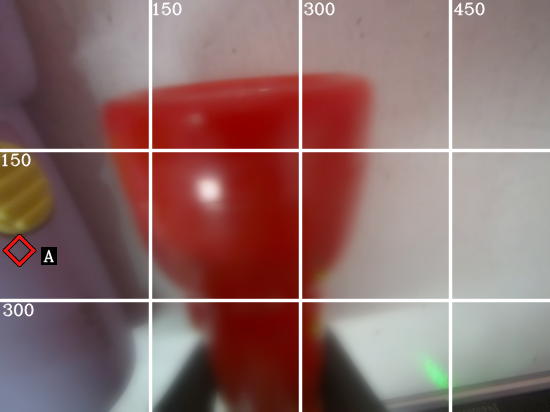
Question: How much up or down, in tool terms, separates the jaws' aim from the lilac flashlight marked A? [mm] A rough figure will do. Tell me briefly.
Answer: Just 59 mm up.

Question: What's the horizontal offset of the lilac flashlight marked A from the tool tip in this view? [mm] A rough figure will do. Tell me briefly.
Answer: For the lilac flashlight marked A: 51 mm left.

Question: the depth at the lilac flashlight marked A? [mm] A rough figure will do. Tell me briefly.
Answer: About 47 mm from the camera.

